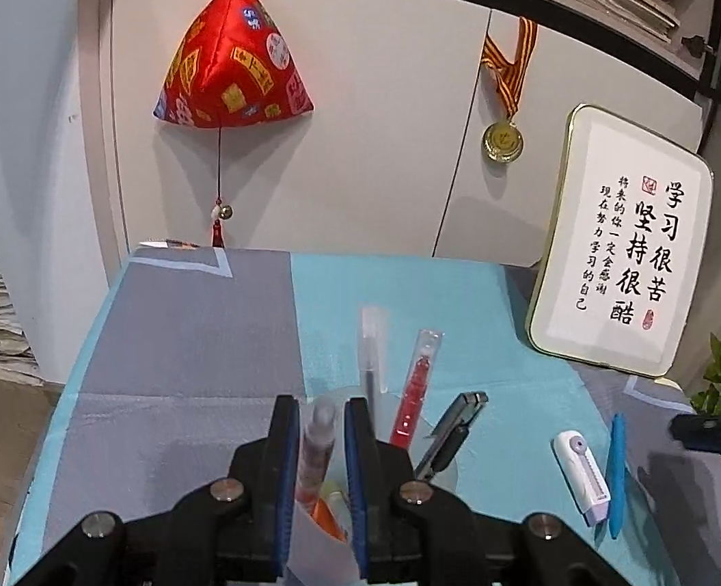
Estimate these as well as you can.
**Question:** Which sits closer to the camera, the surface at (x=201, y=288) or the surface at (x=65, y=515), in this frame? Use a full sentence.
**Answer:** From the camera's viewpoint, the closer of the surface at (x=201, y=288) and the surface at (x=65, y=515) is the surface at (x=65, y=515).

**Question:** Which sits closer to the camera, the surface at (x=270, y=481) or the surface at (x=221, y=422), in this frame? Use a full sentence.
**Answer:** From the camera's viewpoint, the closer of the surface at (x=270, y=481) and the surface at (x=221, y=422) is the surface at (x=270, y=481).

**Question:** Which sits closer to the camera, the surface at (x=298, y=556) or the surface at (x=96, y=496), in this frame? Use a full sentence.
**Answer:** From the camera's viewpoint, the closer of the surface at (x=298, y=556) and the surface at (x=96, y=496) is the surface at (x=298, y=556).

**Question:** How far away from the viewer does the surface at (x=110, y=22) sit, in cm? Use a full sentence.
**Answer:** Relative to the camera, the surface at (x=110, y=22) sits at a depth of 40.5cm.

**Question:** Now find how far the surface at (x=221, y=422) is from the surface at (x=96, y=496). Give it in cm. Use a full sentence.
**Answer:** As the crow flies, the surface at (x=96, y=496) to the surface at (x=221, y=422) is 9.8cm.

